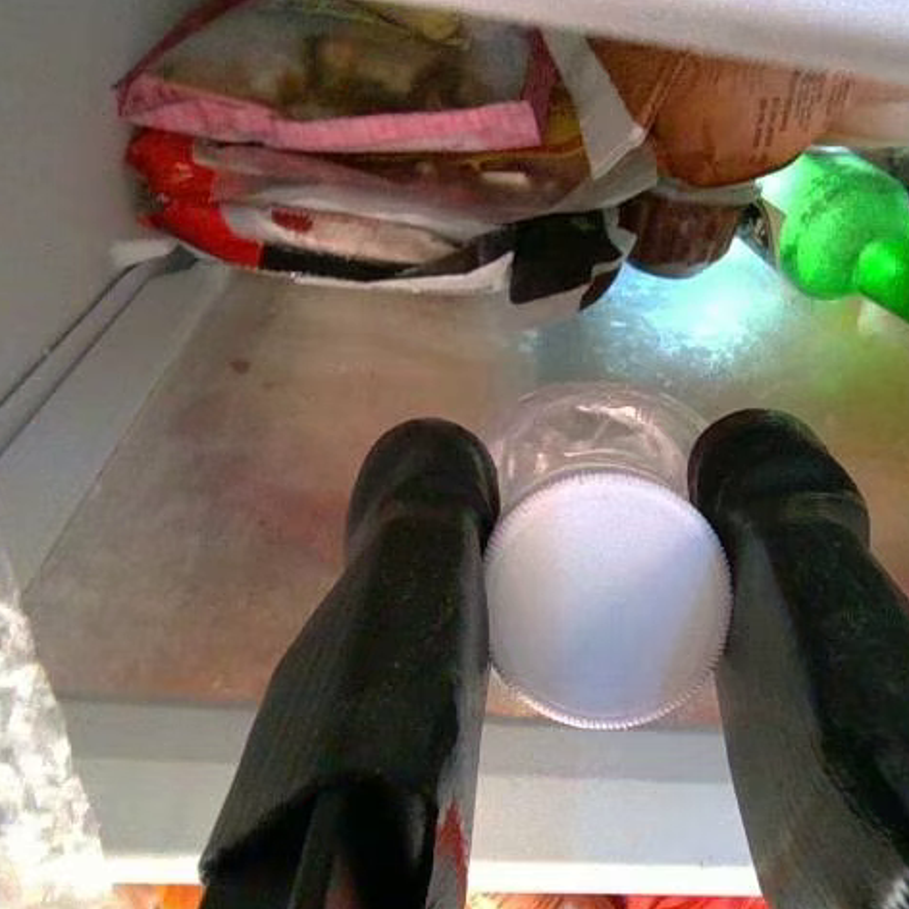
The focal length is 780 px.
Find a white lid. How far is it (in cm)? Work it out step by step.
Position in the image: (605, 597)
Edge pixels: (608, 472), (608, 727)
Size in pixels = 727 - 472 = 255 px
Physical size ≈ 2.7 cm
Depth = focal length · physical size / size in pixels = 780 · 2.7 / 255 = 8.3 cm
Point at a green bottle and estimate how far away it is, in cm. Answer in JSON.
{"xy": [871, 255], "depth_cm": 35.4}
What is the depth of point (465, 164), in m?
0.304
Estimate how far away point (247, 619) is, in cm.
19.2
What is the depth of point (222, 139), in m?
0.291
